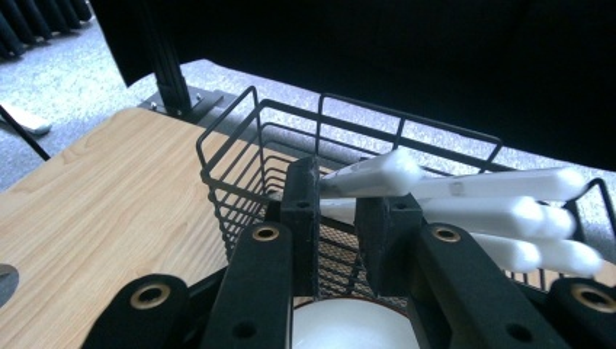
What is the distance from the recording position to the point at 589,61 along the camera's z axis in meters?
0.86

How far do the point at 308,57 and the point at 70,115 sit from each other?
1.07 meters

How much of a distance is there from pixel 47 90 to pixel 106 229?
1636mm

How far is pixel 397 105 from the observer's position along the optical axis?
1162 millimetres

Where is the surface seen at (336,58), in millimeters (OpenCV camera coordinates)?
(101, -419, 1137)

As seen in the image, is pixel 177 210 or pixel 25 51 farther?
pixel 25 51

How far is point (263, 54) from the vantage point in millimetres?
1265

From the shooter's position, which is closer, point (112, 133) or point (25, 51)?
point (112, 133)

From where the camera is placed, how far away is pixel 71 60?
1672 millimetres

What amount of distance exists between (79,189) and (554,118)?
1.24 meters

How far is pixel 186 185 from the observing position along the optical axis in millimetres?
339

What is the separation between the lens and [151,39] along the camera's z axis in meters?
1.18

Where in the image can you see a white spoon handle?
[337, 211]

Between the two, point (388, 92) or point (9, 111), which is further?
point (9, 111)

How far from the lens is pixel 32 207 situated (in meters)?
0.31

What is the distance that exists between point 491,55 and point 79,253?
1.08 meters

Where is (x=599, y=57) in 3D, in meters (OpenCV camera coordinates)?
(0.784, -0.317, 0.846)

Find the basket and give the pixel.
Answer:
[240, 156]

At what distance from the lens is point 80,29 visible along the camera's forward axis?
75.18 inches
